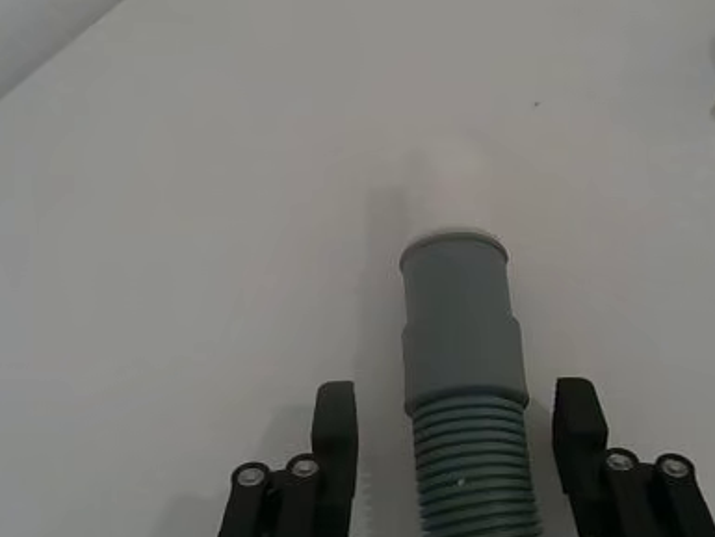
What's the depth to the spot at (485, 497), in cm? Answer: The spot at (485, 497) sits about 14 centimetres away.
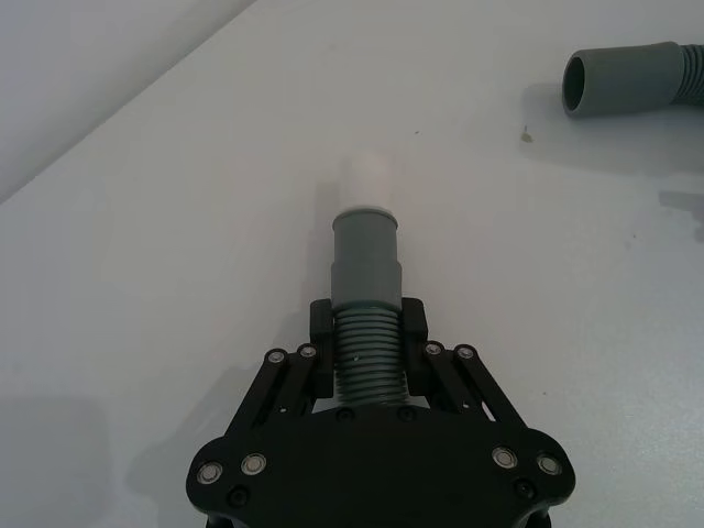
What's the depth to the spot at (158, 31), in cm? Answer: The spot at (158, 31) sits about 24 centimetres away.
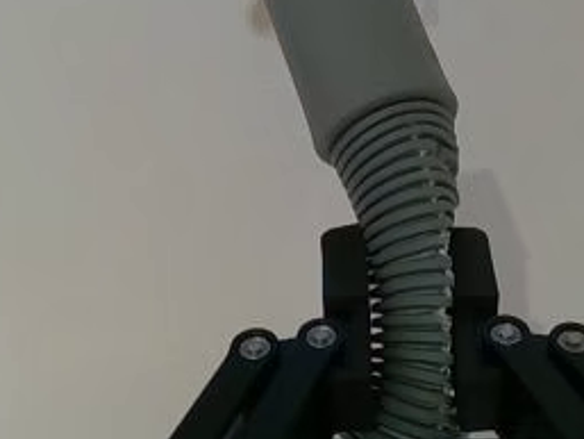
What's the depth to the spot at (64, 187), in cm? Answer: The spot at (64, 187) sits about 39 centimetres away.
